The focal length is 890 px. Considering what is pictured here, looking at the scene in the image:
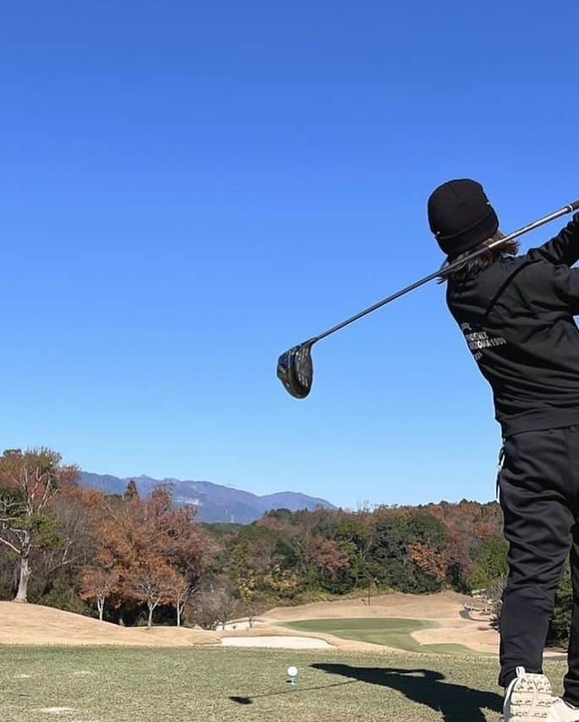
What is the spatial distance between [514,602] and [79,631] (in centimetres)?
3144

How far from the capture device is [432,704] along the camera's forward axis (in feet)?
15.9

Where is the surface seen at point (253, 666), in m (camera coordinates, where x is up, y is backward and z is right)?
(-2.47, -7.08, -0.29)

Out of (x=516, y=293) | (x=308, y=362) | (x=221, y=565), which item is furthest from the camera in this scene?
(x=221, y=565)

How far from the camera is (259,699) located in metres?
5.03

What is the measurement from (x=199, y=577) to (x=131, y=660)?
54870 millimetres

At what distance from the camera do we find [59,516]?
175 feet

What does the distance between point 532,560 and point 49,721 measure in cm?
248

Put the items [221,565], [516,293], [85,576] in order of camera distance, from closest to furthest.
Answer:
1. [516,293]
2. [85,576]
3. [221,565]

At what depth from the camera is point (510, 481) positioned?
4.17 m

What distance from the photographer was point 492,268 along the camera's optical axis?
4.28 meters

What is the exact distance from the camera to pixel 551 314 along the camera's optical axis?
4.16 metres

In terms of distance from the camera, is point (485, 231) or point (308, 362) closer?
point (485, 231)

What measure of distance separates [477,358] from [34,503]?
5140 centimetres

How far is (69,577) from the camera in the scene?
56328 millimetres

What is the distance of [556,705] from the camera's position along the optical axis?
3.96 m

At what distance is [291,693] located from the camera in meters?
5.27

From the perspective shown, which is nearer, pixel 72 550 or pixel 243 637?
pixel 243 637

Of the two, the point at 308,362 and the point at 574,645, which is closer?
the point at 574,645

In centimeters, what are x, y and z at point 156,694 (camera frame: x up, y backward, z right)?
(-200, -525, -80)

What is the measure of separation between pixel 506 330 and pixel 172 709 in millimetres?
2629

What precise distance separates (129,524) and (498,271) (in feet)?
181

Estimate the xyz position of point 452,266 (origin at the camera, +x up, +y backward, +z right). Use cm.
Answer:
(45, -433, 78)
